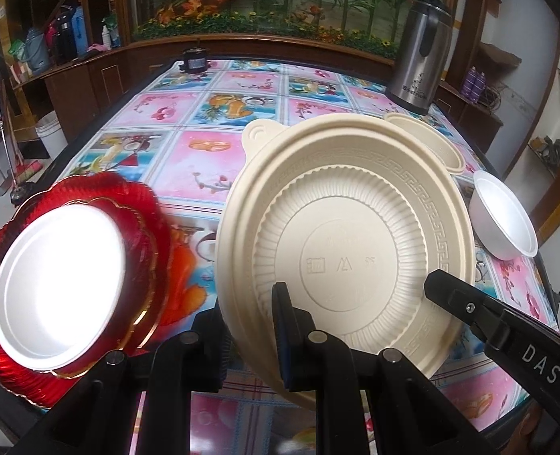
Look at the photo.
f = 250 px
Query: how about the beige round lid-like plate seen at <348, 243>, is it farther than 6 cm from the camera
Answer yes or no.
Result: Yes.
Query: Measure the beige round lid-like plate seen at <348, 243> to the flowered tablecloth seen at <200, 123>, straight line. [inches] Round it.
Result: 11 in.
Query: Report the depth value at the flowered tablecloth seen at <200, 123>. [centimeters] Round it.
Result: 32 cm.
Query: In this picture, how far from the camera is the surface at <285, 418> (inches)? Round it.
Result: 5 in.
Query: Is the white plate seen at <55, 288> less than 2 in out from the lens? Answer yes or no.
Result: No.
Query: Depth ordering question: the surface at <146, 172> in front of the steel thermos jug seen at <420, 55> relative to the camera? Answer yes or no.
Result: Yes.
